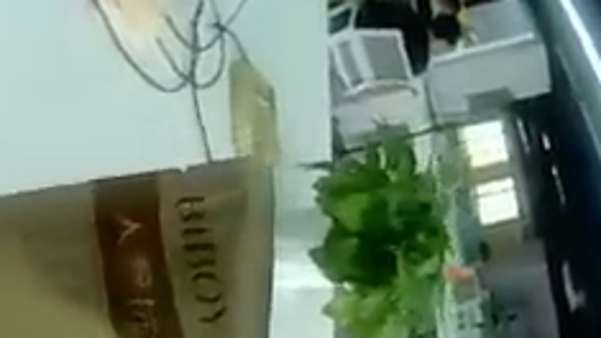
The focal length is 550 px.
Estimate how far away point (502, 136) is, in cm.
548.8
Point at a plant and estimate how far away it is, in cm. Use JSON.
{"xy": [384, 247], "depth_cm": 80.3}
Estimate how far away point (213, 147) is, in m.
0.84
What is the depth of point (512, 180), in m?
5.44
